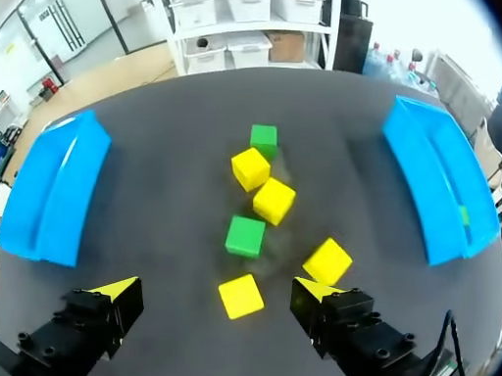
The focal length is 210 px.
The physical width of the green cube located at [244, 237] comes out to 28 mm.
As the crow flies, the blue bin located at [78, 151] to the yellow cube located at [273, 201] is 256 mm.
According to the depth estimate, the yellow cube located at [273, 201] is 184 mm from the camera.
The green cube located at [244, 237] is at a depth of 168 mm.
